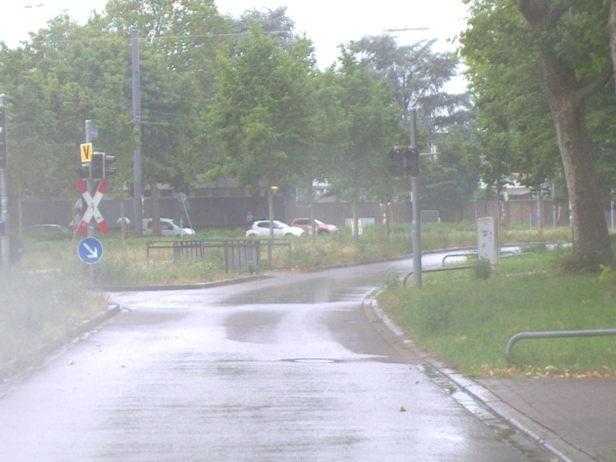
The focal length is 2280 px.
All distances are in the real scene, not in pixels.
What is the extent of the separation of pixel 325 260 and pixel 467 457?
171 feet

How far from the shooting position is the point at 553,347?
22612 millimetres

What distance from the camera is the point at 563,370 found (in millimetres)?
21624

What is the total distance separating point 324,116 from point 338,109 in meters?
0.53

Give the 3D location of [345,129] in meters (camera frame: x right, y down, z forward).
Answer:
(1.24, -3.37, 76.35)

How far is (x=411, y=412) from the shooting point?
706 inches

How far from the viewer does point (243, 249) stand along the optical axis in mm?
67061

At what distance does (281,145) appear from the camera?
69.2 m

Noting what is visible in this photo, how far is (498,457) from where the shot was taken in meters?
14.6

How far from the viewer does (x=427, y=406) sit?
60.7 ft

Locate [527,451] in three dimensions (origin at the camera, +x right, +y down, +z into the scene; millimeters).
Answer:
(1442, 1440, 15070)

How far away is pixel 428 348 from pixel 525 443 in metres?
11.4

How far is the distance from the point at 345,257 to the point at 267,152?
4.07 metres

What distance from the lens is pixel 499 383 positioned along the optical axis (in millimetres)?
20655

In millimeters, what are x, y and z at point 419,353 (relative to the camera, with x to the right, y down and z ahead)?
(1273, 1392, 26187)

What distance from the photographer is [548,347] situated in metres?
23.0

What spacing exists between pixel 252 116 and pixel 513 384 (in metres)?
50.4
